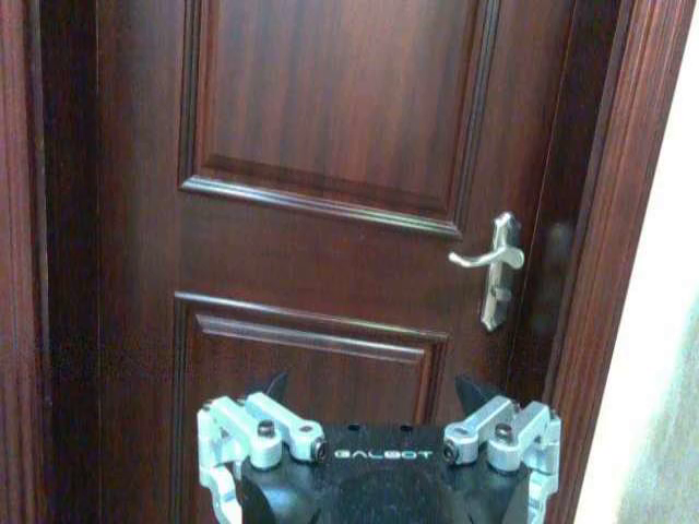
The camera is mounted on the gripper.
(1) I'd like the distance from the camera to the spot at pixel (575, 424). Give it in centimetres. Leave out the unit.
Solution: 52.6
(2) Not the pixel distance, the real one: how far is the spot at pixel (577, 460) from the spot at pixel (97, 447) in centimetres? Leave out the unit.
Solution: 78.4
(3) in the picture how much farther away the spot at pixel (178, 492) is than the spot at pixel (460, 35)
Give it in centimetres. Leave out the unit.
Solution: 11.1
(4) The spot at pixel (537, 202) — depth in centimetres? Leave out the unit.
Solution: 59.2
(5) what depth is the spot at pixel (577, 460) at
Give it in centimetres. Leave out the unit.
Solution: 53.1
(6) Estimate depth: the spot at pixel (97, 447). Give it in centimetres. Leave out the unit.
Solution: 62.1
(7) Estimate depth: the spot at pixel (179, 170). Give it in centimetres. Leave out the unit.
Solution: 55.8
